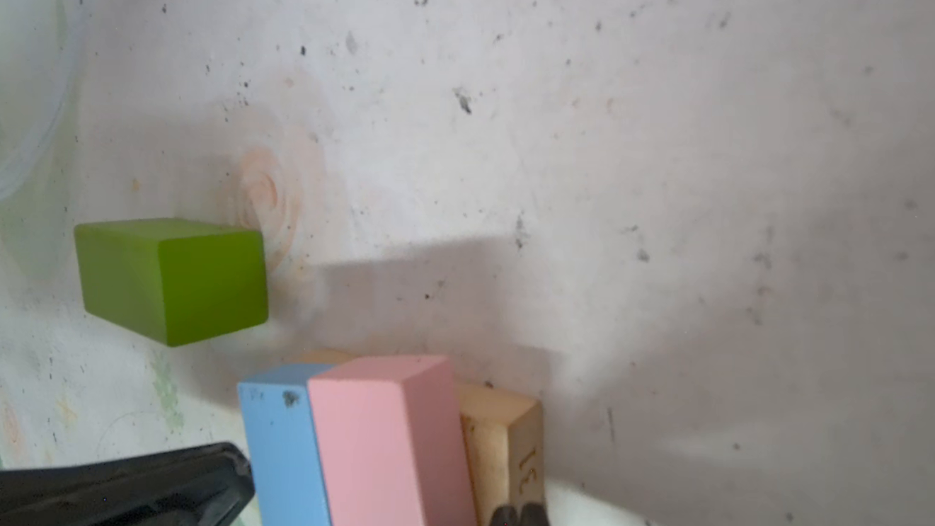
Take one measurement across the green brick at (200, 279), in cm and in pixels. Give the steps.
True span ≈ 6.4 cm
Edges: (81, 287), (265, 276)
Span in the image = √((265 - 81)² + (287 - 276)²) = 184 px
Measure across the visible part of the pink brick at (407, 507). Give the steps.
True span ≈ 3.1 cm
Edges: (332, 521), (472, 496)
Span in the image = √((472 - 332)² + (521 - 496)²) = 142 px
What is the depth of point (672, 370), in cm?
9.0
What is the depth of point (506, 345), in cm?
10.9
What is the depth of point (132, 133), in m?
0.193
